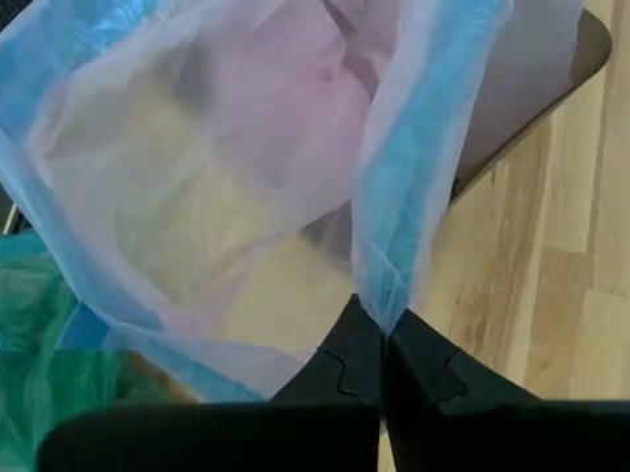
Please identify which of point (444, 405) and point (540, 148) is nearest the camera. Point (444, 405)
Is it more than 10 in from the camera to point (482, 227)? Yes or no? Yes
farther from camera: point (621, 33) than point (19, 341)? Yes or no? Yes
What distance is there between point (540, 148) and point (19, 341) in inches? 20.4 in
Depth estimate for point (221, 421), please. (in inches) 1.4 in
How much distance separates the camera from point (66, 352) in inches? 13.4 in
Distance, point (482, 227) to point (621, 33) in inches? 11.3 in
